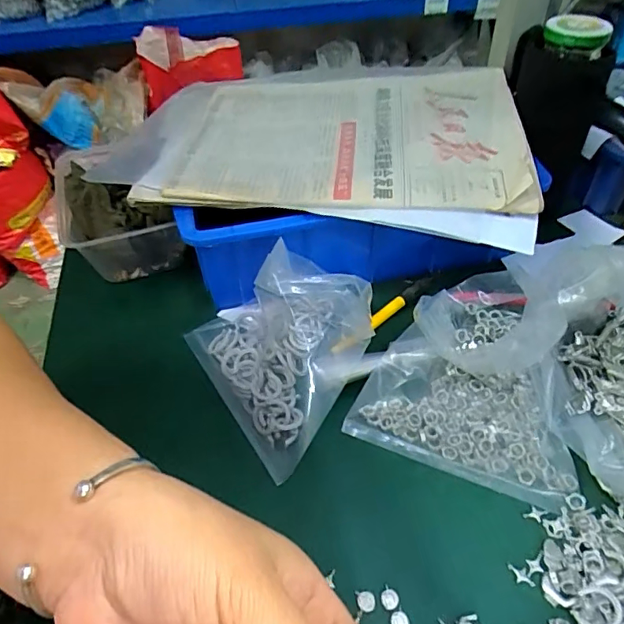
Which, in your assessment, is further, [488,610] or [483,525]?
[483,525]

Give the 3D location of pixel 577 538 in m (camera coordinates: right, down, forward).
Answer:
(0.150, 0.127, 0.279)

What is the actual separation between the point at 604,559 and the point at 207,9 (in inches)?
81.00

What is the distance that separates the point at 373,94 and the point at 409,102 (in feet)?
0.12

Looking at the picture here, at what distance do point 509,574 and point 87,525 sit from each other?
0.726ft

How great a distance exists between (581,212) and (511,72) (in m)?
0.16

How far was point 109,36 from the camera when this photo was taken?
2188 millimetres

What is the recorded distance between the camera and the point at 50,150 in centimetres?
168.6

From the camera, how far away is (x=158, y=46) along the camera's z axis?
185.0cm

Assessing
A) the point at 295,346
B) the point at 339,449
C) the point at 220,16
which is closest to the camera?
the point at 339,449

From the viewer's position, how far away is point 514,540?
0.28 m

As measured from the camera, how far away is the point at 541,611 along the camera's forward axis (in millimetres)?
258

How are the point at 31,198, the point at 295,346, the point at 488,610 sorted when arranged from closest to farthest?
the point at 488,610, the point at 295,346, the point at 31,198

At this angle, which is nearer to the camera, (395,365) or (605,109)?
(395,365)

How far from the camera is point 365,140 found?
38.9 cm

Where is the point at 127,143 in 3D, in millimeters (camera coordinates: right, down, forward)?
(-169, -154, 456)

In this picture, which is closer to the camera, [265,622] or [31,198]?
[265,622]

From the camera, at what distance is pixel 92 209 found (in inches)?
17.44

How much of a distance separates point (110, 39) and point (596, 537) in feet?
8.49

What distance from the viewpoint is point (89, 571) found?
0.16 metres

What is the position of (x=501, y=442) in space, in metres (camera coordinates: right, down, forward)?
(0.122, 0.084, 0.320)

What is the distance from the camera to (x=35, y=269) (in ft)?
5.36

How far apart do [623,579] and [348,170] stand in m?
0.30
